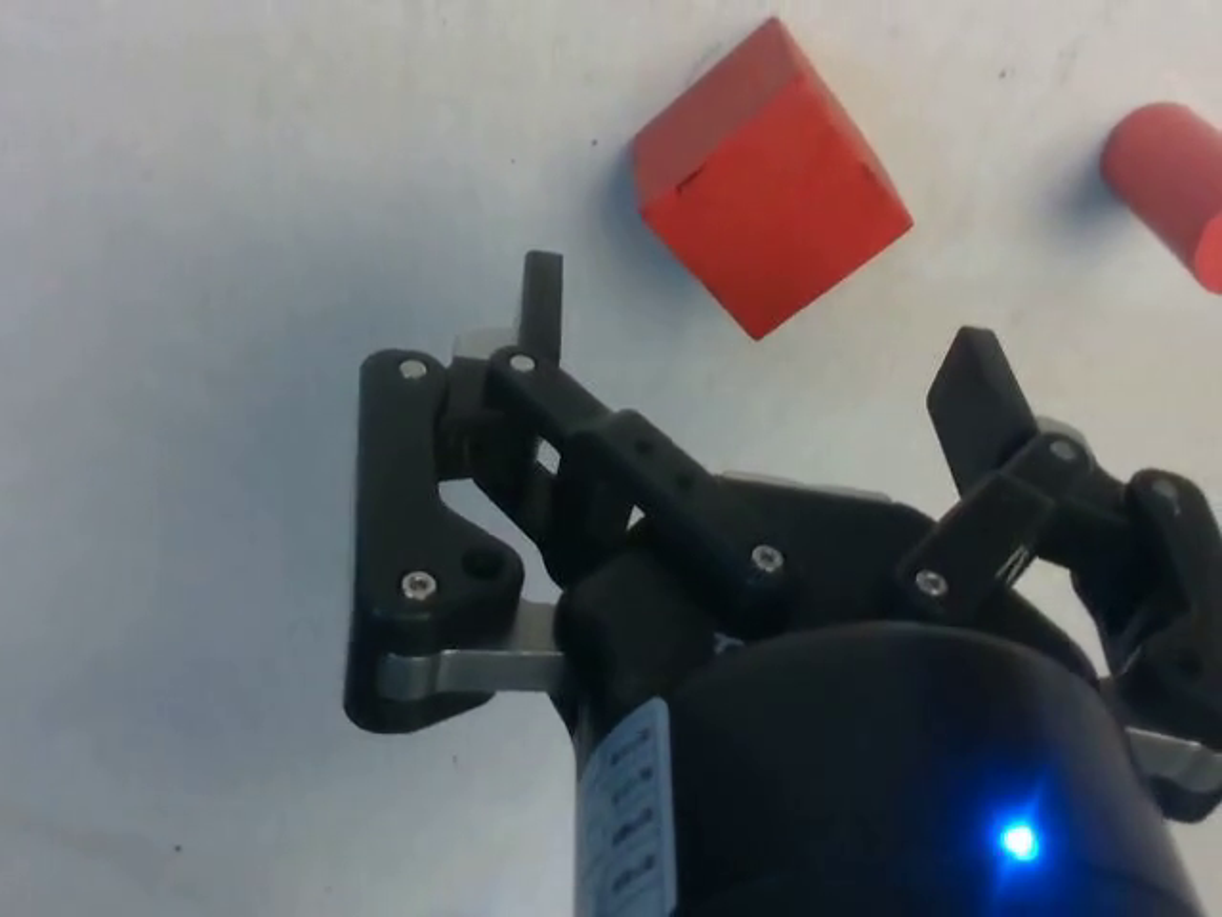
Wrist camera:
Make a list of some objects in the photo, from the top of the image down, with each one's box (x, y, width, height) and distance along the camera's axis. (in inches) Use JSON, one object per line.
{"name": "red cube", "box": [632, 19, 281, 319], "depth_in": 10.9}
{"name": "red cylinder", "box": [1102, 103, 120, 191], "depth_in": 12.0}

